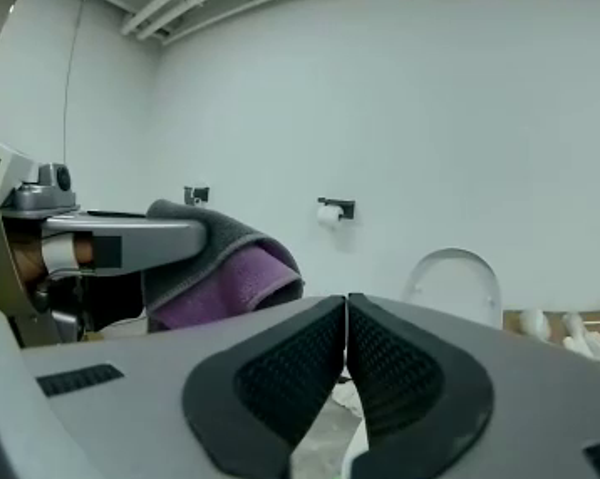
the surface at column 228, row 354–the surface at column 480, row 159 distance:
118.8 cm
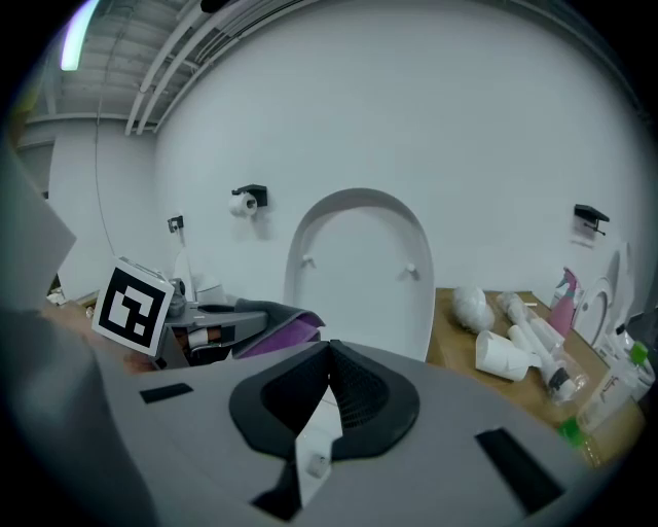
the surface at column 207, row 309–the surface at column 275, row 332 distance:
9.9 cm
